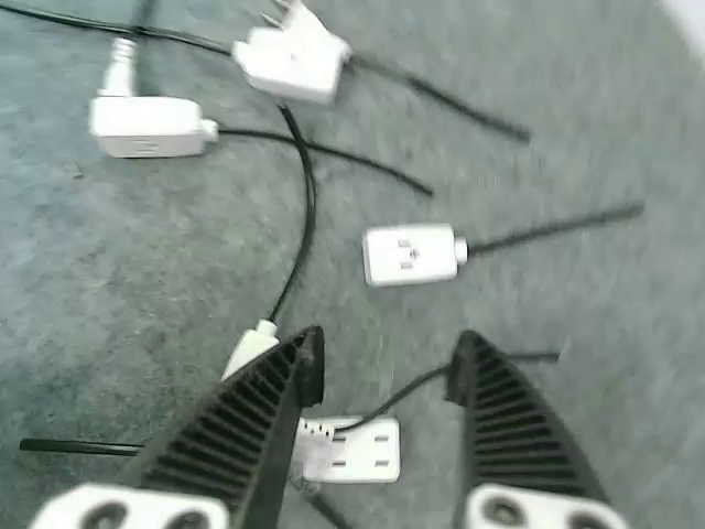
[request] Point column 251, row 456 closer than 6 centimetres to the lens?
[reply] no
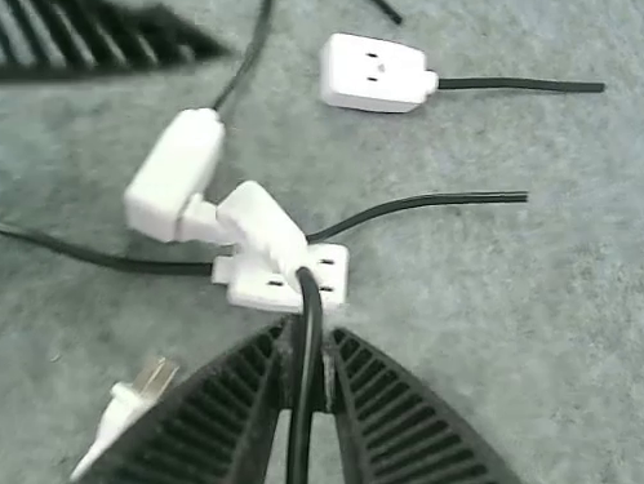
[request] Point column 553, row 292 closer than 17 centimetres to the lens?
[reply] no
